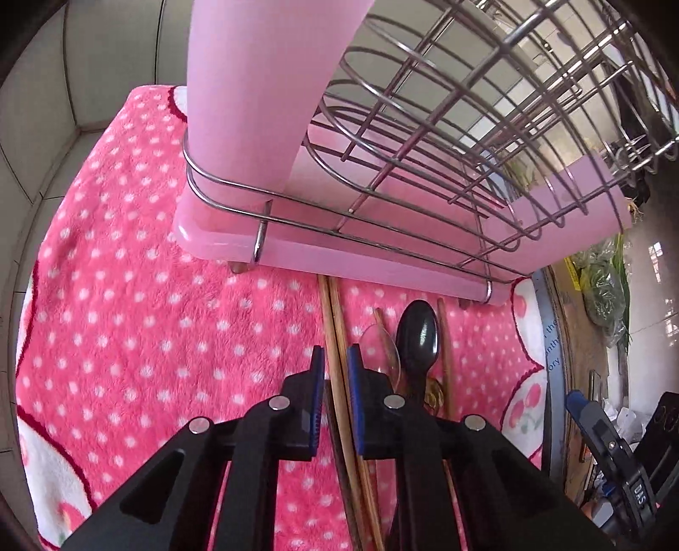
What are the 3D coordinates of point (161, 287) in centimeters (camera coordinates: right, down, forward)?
(-10.1, 0.0, 12.6)

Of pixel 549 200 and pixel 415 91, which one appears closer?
pixel 549 200

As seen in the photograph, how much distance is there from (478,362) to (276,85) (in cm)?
24.1

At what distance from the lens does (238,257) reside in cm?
12.4

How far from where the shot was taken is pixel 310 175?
147 mm

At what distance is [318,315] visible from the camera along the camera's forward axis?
162 mm

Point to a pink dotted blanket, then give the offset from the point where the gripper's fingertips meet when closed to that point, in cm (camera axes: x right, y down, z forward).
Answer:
[127, 322], offset (-11.7, -1.5, -2.0)

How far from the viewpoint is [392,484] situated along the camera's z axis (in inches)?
5.46

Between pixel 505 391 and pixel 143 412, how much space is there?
11.54 inches

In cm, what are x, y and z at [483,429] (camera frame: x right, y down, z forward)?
(4.5, 4.4, 6.3)

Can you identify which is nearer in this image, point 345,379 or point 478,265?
point 345,379

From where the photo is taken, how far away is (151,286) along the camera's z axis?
123mm

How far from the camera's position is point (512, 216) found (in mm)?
159

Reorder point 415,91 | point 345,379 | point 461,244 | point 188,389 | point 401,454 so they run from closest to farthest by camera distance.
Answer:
point 401,454 → point 188,389 → point 345,379 → point 461,244 → point 415,91

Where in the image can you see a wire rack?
(425, 140)

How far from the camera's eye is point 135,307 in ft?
0.379

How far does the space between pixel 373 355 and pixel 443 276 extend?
0.071 metres

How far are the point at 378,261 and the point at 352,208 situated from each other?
4.1 cm

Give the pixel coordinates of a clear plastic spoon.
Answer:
[384,343]

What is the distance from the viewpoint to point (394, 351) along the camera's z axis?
16.9cm

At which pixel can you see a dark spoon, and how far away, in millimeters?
(419,335), 173 millimeters
